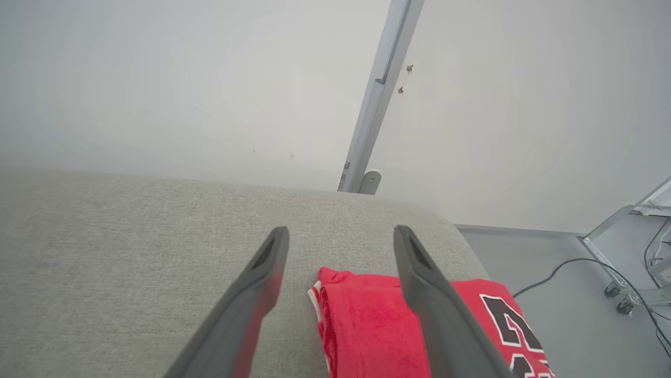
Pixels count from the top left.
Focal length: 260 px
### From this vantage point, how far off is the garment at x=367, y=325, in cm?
Looks like 18.8 cm.

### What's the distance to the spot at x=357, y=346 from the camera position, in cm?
The depth is 17.5 cm.

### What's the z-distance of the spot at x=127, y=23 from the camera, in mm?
Approximately 314 mm.

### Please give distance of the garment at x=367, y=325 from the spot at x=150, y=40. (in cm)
About 42.8 cm.

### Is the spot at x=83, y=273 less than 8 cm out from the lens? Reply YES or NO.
NO

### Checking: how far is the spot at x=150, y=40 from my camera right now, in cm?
Somewhere near 33.4 cm.

